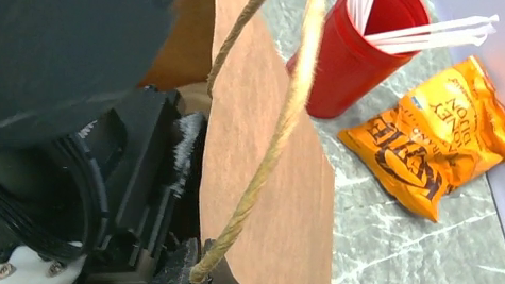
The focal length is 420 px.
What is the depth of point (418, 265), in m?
0.555
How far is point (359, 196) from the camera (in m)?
0.557
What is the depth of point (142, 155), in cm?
14.8
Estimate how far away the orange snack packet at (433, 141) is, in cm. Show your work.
Physical span ≈ 14.7 cm
Edges: (406, 95), (460, 185)
Apparent span = √((460 − 406)² + (185 − 95)²) = 105 px
Distance from the camera = focal length × physical span ÷ apparent span = 420 × 14.7 ÷ 105 = 58.8 cm
